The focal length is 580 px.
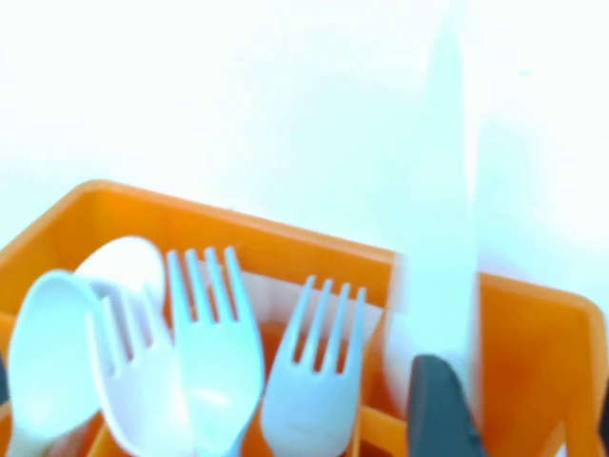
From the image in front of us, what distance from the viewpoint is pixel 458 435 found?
84 millimetres

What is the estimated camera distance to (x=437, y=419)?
3.47 inches

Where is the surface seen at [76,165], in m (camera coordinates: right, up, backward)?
(-0.123, 0.041, -0.317)

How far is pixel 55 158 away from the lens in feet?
1.046

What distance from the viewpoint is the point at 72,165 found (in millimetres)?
318

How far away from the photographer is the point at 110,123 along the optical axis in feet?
0.939

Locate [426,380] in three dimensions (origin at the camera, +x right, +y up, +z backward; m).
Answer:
(0.022, -0.024, -0.100)

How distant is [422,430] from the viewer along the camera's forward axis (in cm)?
8.5

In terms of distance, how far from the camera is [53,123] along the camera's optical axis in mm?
300

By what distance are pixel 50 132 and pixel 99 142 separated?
28 millimetres

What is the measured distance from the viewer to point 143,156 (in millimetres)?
291

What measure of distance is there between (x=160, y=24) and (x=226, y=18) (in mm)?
31

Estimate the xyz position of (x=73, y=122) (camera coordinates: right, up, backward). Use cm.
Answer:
(-11.6, 6.0, -29.5)

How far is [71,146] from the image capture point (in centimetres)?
30.8
